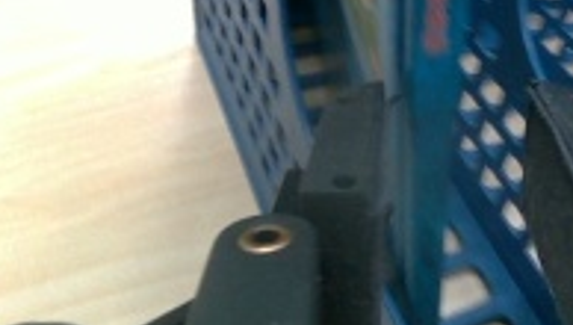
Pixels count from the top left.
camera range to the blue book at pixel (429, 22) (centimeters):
8.6
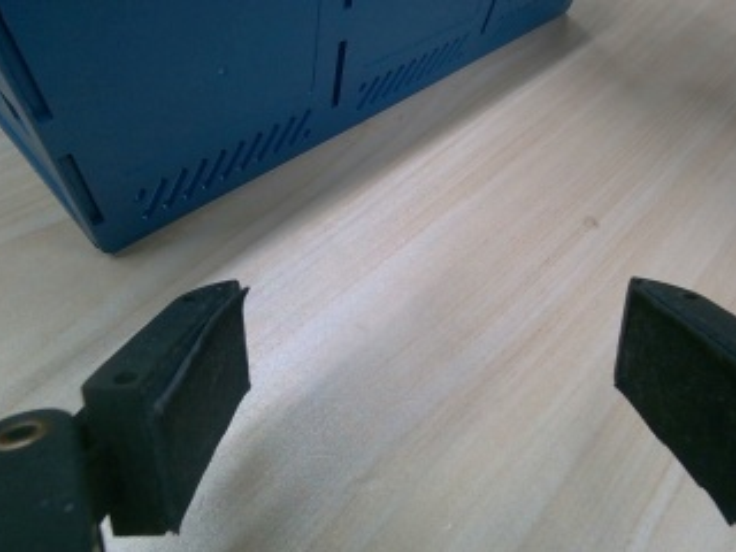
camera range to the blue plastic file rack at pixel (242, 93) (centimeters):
13.6
